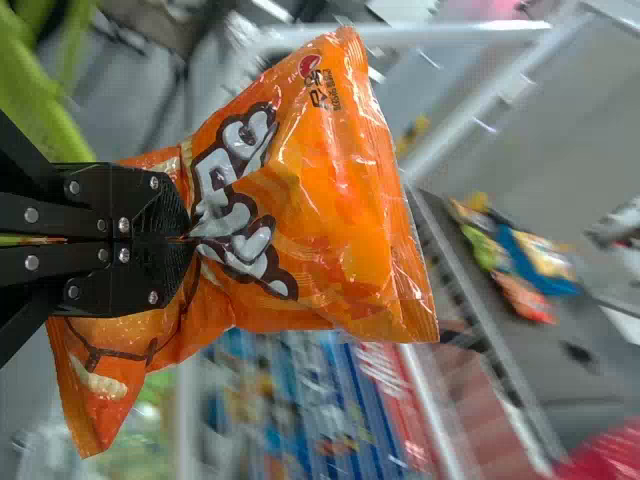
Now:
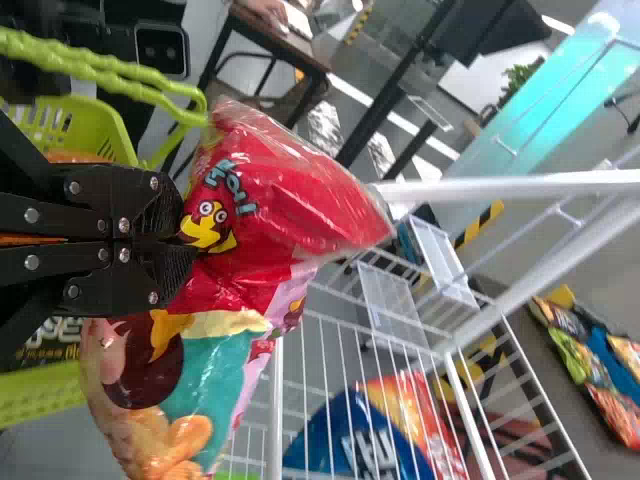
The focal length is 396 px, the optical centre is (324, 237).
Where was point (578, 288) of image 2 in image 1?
[490, 192]
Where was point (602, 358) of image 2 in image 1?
[506, 248]
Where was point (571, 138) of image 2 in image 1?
[487, 48]
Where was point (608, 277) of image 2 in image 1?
[515, 180]
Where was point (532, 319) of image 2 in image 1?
[447, 217]
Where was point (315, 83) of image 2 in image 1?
out of view
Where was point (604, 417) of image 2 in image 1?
[504, 295]
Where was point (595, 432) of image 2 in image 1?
[496, 307]
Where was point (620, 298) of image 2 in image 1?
[524, 199]
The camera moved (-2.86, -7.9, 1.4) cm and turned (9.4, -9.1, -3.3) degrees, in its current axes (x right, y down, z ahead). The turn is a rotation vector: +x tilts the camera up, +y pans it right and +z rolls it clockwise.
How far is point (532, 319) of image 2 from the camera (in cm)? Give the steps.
Same point in image 1: (447, 217)
Lens distortion: small
With the camera's turn undone = (447, 217) rotated by (-9.4, 9.1, 3.3) degrees = (521, 293)
Disparity in y = 293 - 319 = -26 px
Pixels from centre = 293 - 237 = 56 px
Depth = (focal length * move down - pixels from centre * move ahead) / disparity = (396 * (-7.9) - 56 * 1.4) / (-26) = (-3128.4 - 78.4) / (-26) = -3206.8 / (-26) = 123.3 cm
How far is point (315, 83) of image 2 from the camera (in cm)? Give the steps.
Same point in image 1: out of view, so can't triangulate
Depth by eye ≈ 126.5 cm
